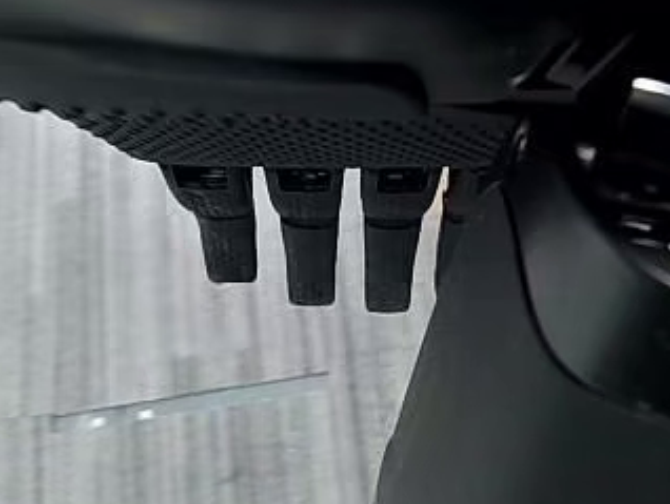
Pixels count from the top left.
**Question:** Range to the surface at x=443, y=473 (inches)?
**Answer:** Close to 3.0 inches.

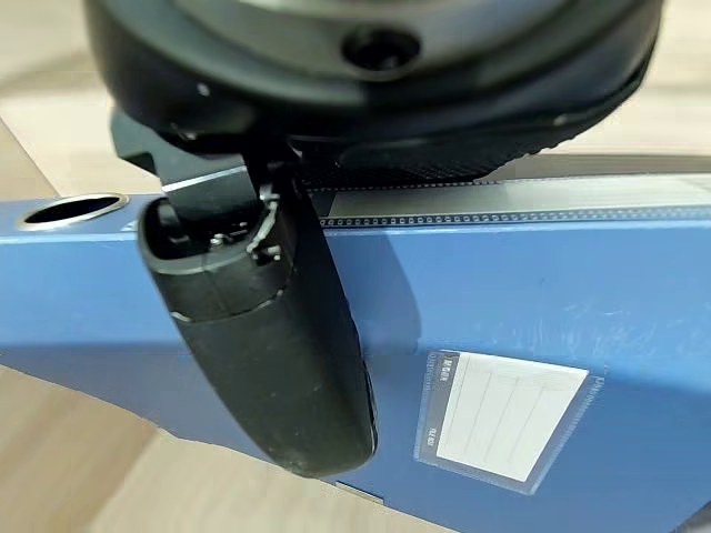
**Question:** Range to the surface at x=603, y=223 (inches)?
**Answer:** Close to 2.6 inches.

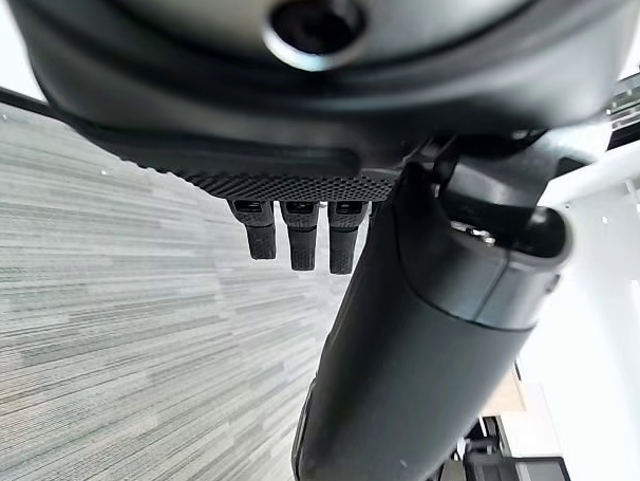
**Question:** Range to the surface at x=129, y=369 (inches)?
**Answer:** Close to 29.9 inches.

